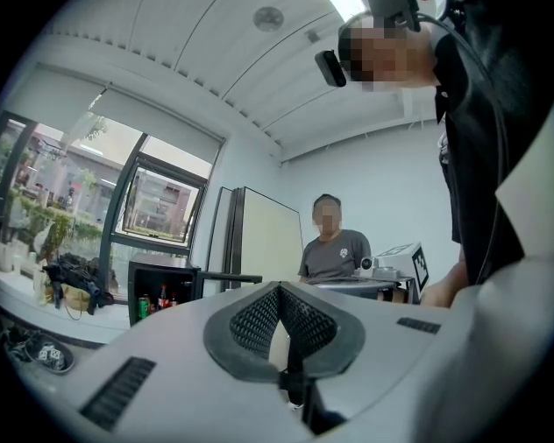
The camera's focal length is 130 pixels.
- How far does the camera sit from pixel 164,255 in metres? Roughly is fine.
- It's 1.1m away.
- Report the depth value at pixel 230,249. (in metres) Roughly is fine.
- The depth is 1.1m.
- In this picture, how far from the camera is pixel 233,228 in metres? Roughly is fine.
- I'd say 1.2m.
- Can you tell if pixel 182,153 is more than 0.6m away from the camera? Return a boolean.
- true
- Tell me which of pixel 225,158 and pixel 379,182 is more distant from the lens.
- Pixel 225,158 is further.
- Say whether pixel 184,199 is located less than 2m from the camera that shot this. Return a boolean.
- true
